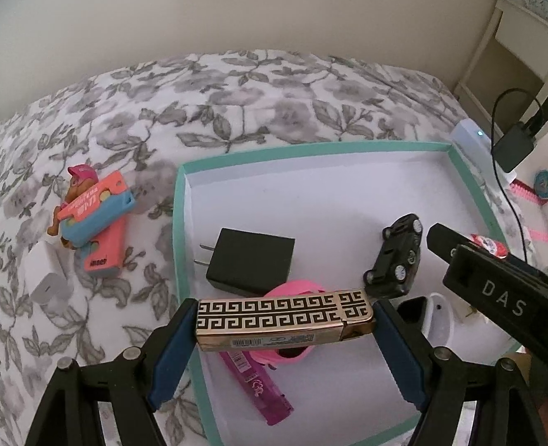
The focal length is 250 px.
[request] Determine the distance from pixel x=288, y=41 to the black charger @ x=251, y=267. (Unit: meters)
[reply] 0.424 m
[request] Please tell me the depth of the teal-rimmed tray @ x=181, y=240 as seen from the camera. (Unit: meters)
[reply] 0.171 m
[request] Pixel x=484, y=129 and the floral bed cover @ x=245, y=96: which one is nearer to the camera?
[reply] The floral bed cover @ x=245, y=96
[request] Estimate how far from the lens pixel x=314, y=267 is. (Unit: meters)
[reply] 0.186 m
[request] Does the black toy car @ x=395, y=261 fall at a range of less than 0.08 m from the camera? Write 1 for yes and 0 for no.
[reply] 0
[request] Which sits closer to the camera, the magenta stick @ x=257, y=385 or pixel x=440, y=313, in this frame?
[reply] The magenta stick @ x=257, y=385
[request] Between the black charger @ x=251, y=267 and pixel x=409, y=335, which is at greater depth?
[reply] The black charger @ x=251, y=267
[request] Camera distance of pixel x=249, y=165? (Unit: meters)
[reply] 0.212 m
